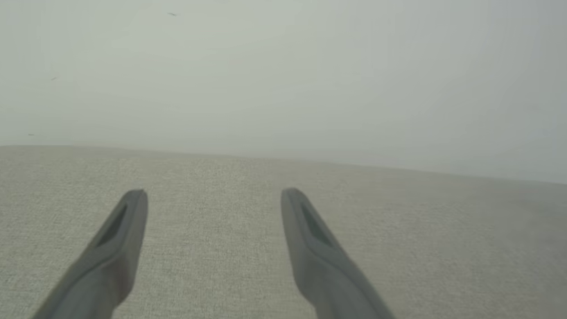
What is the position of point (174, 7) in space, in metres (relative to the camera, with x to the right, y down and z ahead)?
(-0.170, -0.237, 0.518)

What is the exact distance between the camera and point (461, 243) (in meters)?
0.356

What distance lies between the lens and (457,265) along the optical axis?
324mm

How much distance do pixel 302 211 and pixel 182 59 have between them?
0.524 metres

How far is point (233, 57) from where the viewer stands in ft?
1.855

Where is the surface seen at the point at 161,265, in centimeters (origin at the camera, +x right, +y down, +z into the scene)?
(-9.9, 8.5, 26.1)

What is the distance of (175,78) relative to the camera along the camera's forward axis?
0.567 metres

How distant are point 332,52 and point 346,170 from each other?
0.221 meters

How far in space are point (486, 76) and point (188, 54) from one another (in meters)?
0.509

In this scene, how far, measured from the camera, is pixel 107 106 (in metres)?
0.575

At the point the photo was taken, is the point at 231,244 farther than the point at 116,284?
Yes

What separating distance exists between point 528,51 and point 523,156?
0.679ft

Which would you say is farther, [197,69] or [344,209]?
[197,69]

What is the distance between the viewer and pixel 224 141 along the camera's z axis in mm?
632

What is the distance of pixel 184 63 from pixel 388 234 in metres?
0.413

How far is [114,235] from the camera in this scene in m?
0.078

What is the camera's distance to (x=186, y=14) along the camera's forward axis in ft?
1.723

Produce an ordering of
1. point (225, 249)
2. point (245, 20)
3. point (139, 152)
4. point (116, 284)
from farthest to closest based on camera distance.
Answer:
point (245, 20) > point (139, 152) > point (225, 249) > point (116, 284)

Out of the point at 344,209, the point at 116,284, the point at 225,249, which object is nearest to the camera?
the point at 116,284

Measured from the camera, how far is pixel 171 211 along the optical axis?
325 mm

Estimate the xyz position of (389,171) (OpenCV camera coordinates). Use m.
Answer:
(0.139, 0.016, 0.486)

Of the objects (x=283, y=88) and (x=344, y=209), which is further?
(x=283, y=88)
